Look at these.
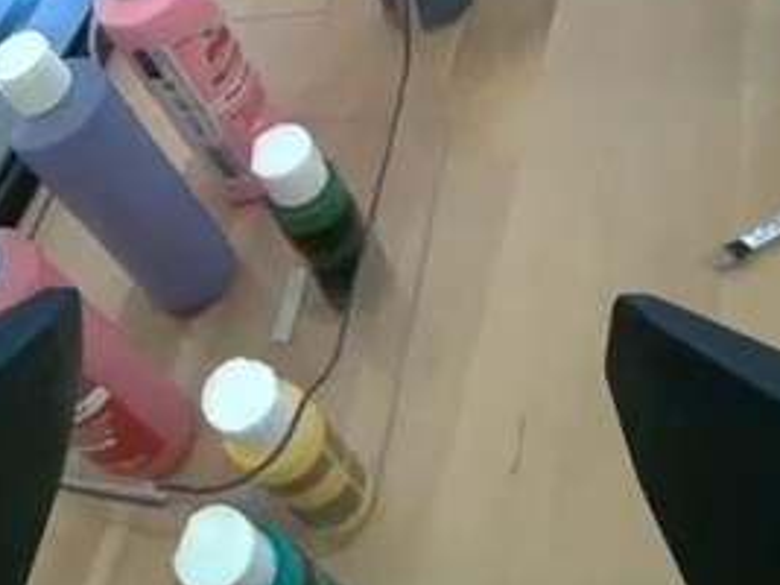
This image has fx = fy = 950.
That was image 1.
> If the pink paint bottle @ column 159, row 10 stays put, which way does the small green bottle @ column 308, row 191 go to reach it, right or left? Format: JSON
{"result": "left"}
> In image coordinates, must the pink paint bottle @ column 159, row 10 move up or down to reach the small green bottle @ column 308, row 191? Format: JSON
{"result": "down"}
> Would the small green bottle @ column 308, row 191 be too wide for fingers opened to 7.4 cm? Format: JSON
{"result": false}
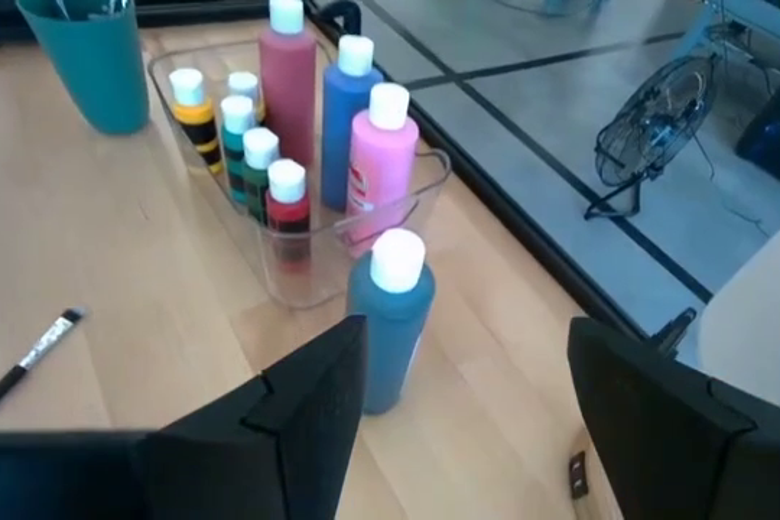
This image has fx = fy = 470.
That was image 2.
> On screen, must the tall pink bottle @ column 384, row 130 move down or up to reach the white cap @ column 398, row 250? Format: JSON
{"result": "down"}
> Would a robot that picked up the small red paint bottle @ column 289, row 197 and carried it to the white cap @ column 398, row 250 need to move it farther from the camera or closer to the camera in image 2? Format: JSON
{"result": "closer"}
